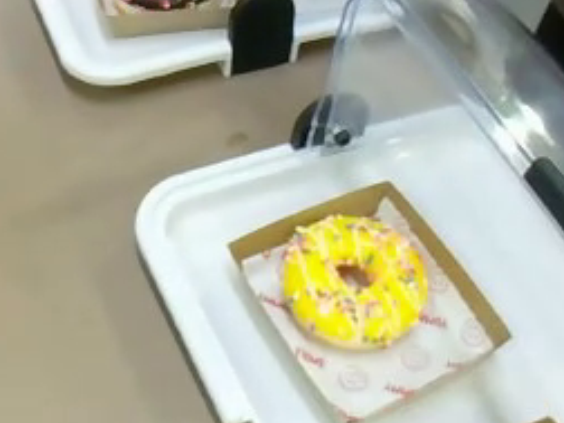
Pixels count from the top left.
width (the yellow donut): 9.1 centimeters
the yellow donut range from camera: 51.8 centimeters
